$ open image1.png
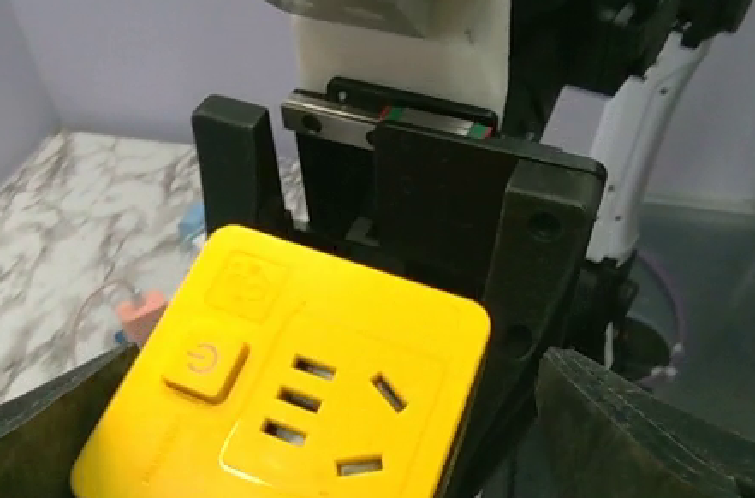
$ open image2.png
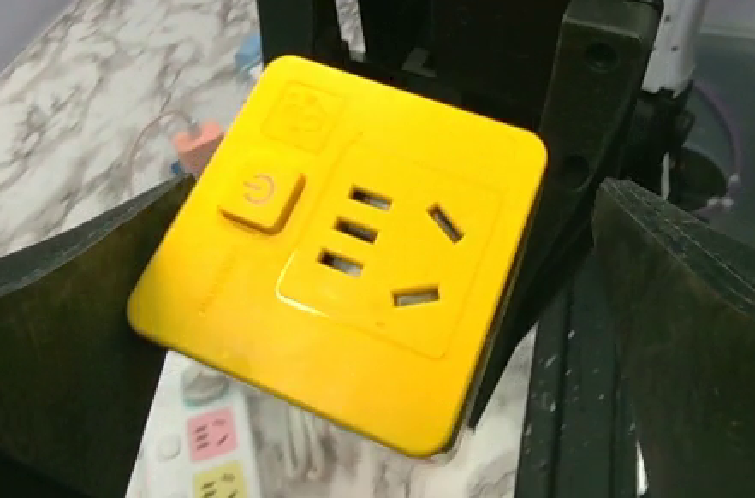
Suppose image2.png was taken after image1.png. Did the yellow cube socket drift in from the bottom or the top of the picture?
The bottom

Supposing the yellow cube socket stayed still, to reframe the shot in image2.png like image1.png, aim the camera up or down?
Up

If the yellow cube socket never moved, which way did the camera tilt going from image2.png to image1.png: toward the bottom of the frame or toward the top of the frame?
Toward the top of the frame

